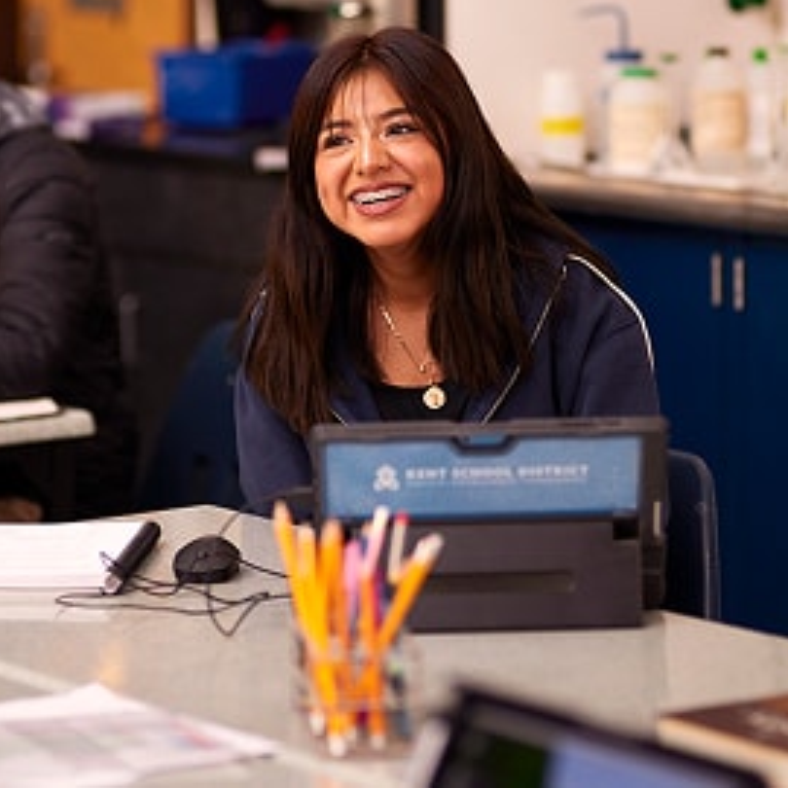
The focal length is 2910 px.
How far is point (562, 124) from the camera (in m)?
5.266
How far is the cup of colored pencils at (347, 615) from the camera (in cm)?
241.8
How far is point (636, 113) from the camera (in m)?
5.172
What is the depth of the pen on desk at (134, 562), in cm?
304.0
